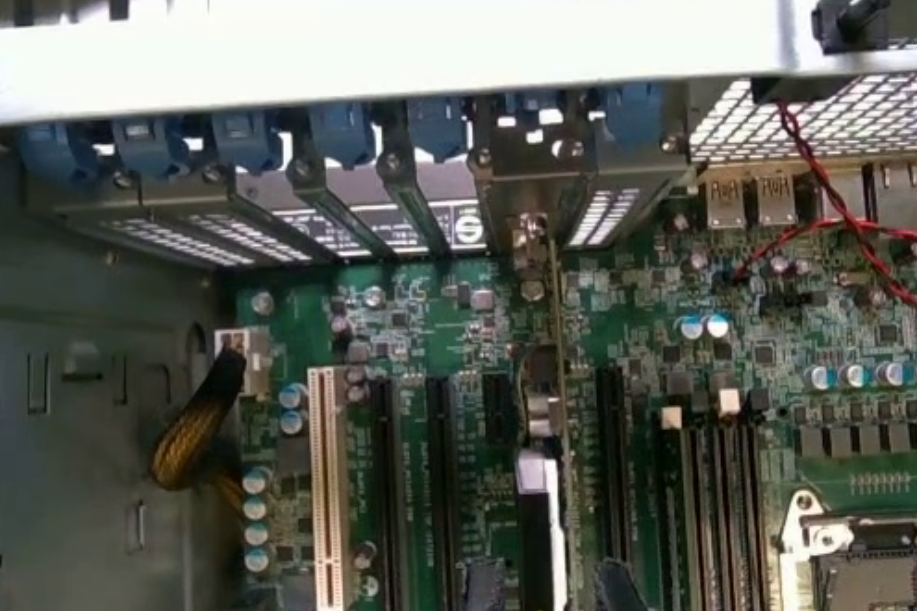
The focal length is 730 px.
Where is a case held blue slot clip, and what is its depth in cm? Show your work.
Position in the image: (343, 134)
Edge pixels: (314, 140), (372, 130)
Apparent size = √((372 − 314)² + (140 − 130)²) = 59 px
Physical size ≈ 1.2 cm
Distance from the camera = focal length × physical size / apparent size = 730 × 1.2 / 59 = 14.8 cm
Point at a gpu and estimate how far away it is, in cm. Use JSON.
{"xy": [540, 600], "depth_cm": 19.9}
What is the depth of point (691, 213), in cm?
26.7
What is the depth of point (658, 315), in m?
0.269
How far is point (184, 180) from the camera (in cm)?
16.4
